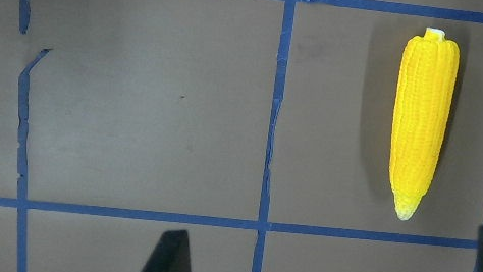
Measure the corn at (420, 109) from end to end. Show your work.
Physical span ≈ 18.7 cm
Edges: (399, 217), (436, 29)
Span in the image = √((436 − 399)² + (217 − 29)²) = 192 px
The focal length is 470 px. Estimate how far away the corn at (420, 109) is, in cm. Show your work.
Distance = focal length × physical span ÷ span in the image = 470 × 18.7 ÷ 192 = 45.8 cm
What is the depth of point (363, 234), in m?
0.499
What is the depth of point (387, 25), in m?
0.456
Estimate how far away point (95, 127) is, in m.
0.466
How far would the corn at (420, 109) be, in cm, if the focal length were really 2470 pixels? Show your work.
Distance = focal length × physical span ÷ span in the image = 2470 × 18.7 ÷ 192 = 240.6 cm
